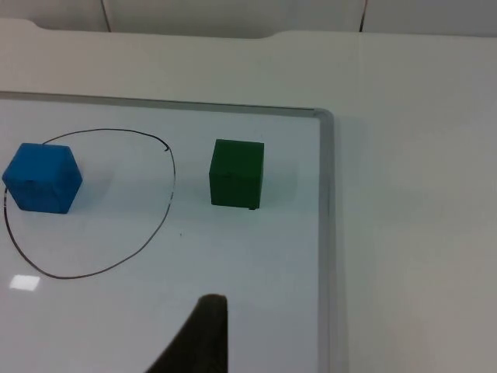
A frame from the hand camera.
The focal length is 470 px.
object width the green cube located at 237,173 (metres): 0.050
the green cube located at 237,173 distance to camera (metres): 0.449
